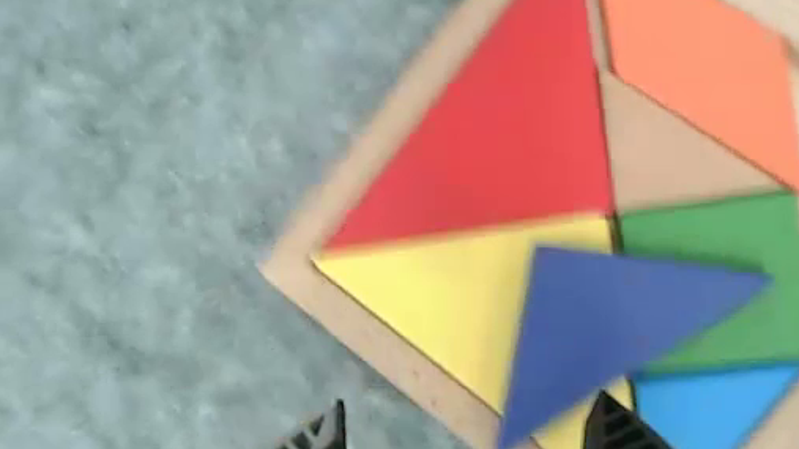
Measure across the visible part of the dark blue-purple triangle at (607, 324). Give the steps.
Real span ≈ 3.1 cm
Edges: (560, 247), (635, 369)
Span in pixels = √((635 - 560)² + (369 - 247)²) = 143 px
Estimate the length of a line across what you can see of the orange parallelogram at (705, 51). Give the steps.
Real span ≈ 2.6 cm
Edges: (667, 110), (734, 7)
Span in pixels = √((734 - 667)² + (110 - 7)²) = 123 px
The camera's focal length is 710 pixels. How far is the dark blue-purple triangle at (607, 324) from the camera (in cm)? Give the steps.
Distance from the camera = focal length × real span / span in pixels = 710 × 3.1 / 143 = 15.4 cm
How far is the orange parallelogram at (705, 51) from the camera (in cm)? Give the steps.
Distance from the camera = focal length × real span / span in pixels = 710 × 2.6 / 123 = 15.0 cm
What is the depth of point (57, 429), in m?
0.193
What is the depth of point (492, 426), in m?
0.162
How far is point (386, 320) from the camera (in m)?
0.168
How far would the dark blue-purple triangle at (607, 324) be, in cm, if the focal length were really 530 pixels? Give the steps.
Distance from the camera = focal length × real span / span in pixels = 530 × 3.1 / 143 = 11.5 cm
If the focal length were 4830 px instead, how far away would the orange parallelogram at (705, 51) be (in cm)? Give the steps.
Distance from the camera = focal length × real span / span in pixels = 4830 × 2.6 / 123 = 102.1 cm
